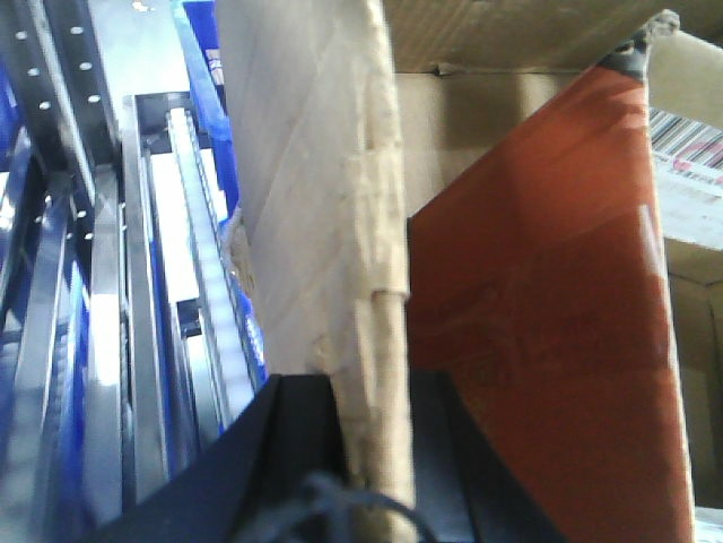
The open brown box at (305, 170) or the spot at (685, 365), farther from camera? spot at (685, 365)
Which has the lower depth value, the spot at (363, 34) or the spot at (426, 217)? spot at (363, 34)
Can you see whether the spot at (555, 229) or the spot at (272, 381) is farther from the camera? spot at (555, 229)
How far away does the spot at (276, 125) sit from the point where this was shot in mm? 137
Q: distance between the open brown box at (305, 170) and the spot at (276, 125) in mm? 30
